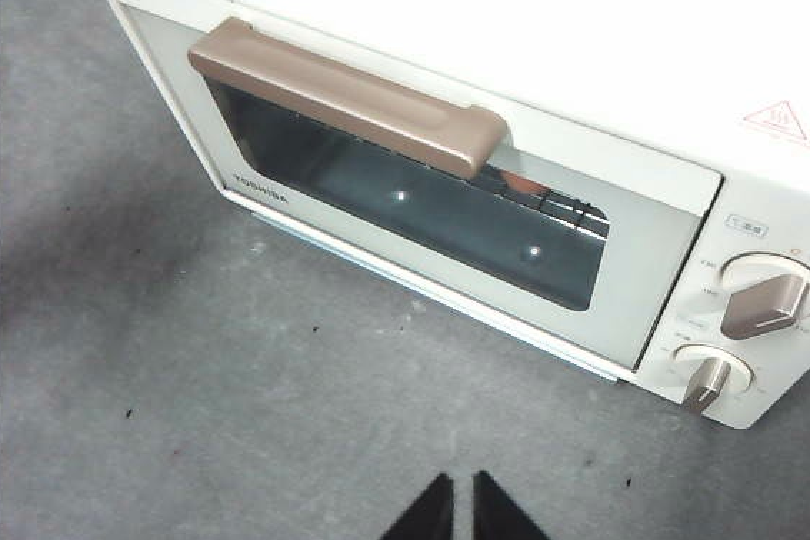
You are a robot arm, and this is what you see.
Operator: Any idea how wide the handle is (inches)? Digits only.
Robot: 0.9
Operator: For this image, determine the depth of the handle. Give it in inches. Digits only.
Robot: 9.4
